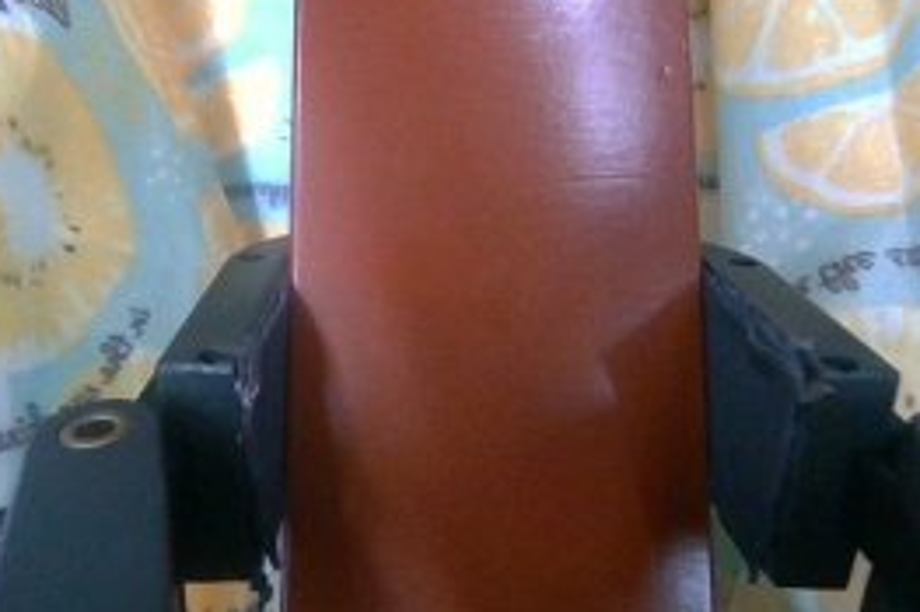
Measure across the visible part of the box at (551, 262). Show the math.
Physical size ≈ 4.5 cm
Edge pixels: (295, 262), (697, 262)
Size in pixels = 697 - 295 = 402 px
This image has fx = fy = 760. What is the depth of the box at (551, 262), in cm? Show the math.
Depth = focal length × physical size / size in pixels = 760 × 4.5 / 402 = 8.5 cm
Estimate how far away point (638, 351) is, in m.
0.083
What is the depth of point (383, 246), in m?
0.085
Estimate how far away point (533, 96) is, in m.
0.088
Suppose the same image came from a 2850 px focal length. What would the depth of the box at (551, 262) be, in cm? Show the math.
Depth = focal length × physical size / size in pixels = 2850 × 4.5 / 402 = 31.9 cm
